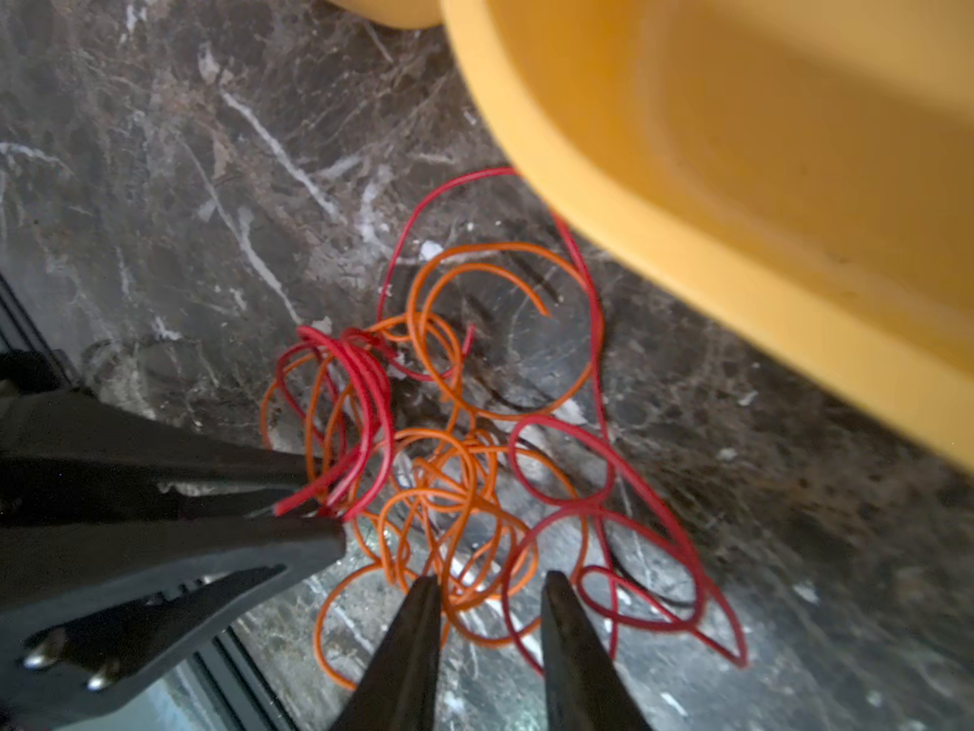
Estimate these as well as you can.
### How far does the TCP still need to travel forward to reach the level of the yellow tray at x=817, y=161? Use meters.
around 0.028 m

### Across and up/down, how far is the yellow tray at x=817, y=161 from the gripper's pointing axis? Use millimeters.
67 mm right, 84 mm up

